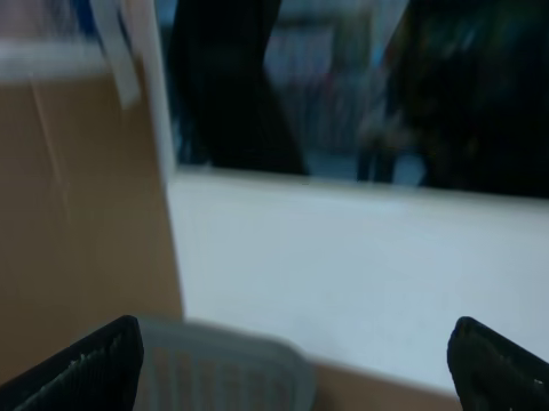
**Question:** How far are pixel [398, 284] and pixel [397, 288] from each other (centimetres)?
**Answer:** 0.8 cm.

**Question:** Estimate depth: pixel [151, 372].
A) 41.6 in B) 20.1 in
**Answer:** B) 20.1 in

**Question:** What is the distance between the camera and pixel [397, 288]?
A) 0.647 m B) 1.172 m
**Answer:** A) 0.647 m

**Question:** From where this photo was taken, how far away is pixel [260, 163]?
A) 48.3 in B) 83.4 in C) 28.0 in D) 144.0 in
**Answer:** C) 28.0 in

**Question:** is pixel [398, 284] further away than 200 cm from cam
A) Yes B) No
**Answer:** B) No

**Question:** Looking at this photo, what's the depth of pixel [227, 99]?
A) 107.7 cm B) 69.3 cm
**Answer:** B) 69.3 cm

